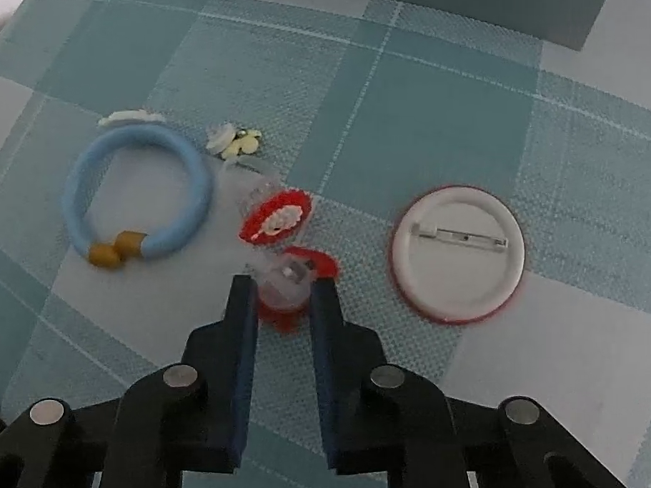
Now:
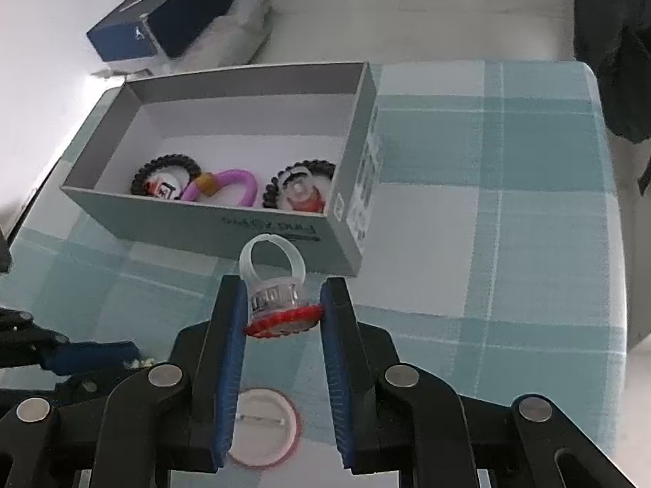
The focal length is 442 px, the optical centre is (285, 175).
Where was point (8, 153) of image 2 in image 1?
out of view
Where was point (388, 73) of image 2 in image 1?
out of view
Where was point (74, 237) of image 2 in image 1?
out of view
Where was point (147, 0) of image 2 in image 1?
out of view
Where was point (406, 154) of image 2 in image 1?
out of view
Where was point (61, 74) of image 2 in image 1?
out of view
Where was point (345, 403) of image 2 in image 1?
on the gripper
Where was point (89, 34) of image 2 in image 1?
out of view
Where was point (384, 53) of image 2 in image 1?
out of view
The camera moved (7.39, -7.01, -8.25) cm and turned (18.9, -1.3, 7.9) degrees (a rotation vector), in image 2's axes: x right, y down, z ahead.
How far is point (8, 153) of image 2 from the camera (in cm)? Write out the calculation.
Same point in image 1: out of view, so can't triangulate
Depth ≈ 93.8 cm
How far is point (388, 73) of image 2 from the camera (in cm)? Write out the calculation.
Same point in image 1: out of view, so can't triangulate
Depth ≈ 30.7 cm
